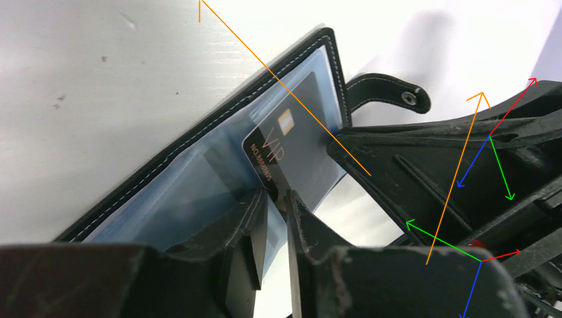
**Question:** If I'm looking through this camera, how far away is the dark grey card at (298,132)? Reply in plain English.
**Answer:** That's 5.8 inches.

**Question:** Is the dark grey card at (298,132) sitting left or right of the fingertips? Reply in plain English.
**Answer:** Easy: right.

